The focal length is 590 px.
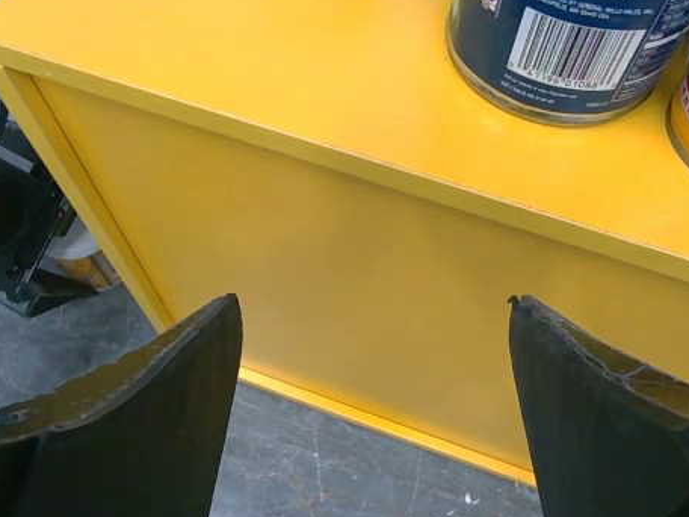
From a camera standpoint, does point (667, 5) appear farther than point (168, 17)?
No

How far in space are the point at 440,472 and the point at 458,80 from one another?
1.174 ft

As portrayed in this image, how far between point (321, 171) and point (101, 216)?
0.527 feet

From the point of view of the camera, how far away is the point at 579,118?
20.3 centimetres

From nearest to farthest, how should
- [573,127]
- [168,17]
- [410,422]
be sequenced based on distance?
1. [573,127]
2. [168,17]
3. [410,422]

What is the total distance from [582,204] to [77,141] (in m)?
0.221

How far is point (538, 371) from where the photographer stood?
0.120 metres

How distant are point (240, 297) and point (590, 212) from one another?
23.3 centimetres

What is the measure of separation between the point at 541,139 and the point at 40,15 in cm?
19.5

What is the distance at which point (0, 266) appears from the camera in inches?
17.58

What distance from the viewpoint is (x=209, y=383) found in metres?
0.123

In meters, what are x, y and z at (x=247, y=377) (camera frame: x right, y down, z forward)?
(-0.082, 0.100, 0.506)

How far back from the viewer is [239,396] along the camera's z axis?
0.510 meters

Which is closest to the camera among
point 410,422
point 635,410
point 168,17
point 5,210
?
point 635,410

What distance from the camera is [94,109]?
0.246 meters

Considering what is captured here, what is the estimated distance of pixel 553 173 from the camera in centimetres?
19.8

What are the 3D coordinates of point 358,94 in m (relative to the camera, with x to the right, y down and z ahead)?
(0.005, -0.060, 0.213)

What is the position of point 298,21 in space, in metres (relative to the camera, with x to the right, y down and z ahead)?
(-0.018, -0.093, 0.232)

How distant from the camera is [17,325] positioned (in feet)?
1.772

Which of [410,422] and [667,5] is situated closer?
[667,5]

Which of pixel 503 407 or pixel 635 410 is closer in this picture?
pixel 635 410

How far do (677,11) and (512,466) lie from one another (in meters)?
0.390

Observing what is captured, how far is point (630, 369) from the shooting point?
9.5 cm
